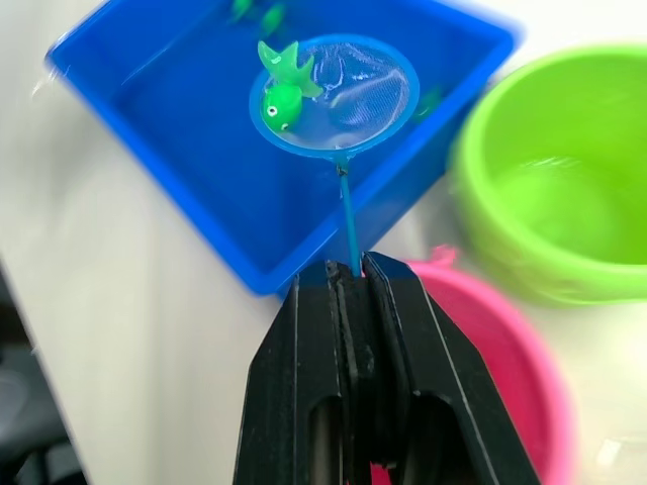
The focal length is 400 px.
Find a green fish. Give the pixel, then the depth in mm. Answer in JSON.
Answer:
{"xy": [279, 98], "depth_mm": 177}

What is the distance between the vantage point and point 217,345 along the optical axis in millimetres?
266

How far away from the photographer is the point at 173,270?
0.297m

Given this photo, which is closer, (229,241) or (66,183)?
(229,241)

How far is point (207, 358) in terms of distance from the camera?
0.265 metres

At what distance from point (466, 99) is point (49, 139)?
15.89 inches

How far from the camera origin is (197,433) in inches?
9.78

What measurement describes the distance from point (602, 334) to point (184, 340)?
252 mm

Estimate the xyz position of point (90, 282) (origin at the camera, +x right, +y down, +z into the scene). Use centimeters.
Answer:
(-18.6, 3.5, 31.3)

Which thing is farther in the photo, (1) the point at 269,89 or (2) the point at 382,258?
(1) the point at 269,89

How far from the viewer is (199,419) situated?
0.824 ft

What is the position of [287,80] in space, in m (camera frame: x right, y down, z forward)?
(-0.017, -0.072, 0.180)

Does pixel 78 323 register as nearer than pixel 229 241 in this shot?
No

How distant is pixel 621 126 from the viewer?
0.666 ft

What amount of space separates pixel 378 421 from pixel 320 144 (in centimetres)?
13.1

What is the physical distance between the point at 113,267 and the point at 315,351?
30.1cm

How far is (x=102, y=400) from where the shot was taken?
0.882 ft

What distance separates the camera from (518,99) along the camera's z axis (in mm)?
188
